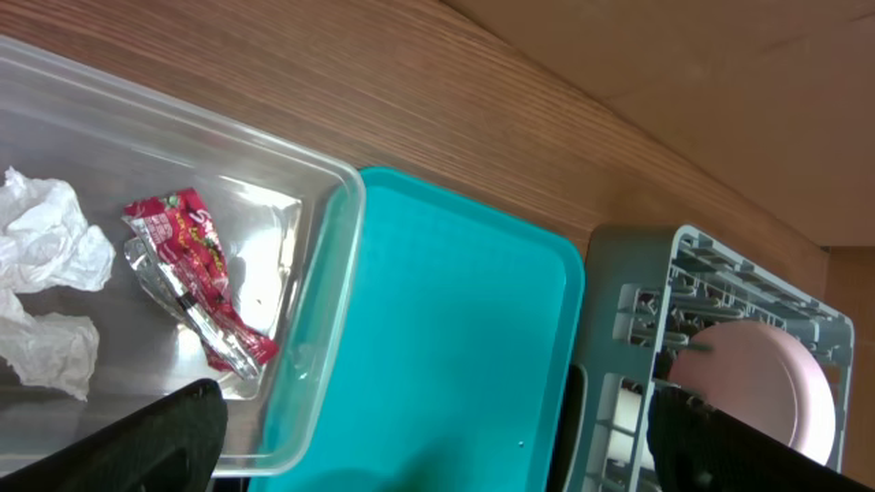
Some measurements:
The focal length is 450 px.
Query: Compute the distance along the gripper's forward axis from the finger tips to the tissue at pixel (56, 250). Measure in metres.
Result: 0.163 metres
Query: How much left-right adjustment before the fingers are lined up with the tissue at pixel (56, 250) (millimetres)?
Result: 228 millimetres left
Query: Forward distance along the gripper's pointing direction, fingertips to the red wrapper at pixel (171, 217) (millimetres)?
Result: 194 millimetres
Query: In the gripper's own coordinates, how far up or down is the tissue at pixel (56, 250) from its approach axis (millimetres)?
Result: 45 millimetres down
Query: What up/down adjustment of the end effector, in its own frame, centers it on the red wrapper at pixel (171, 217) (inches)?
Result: 1.4 inches down
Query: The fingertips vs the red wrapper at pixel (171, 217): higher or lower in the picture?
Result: lower
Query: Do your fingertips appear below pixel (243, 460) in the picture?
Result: no
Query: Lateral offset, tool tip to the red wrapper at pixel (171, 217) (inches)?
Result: 6.8 inches left
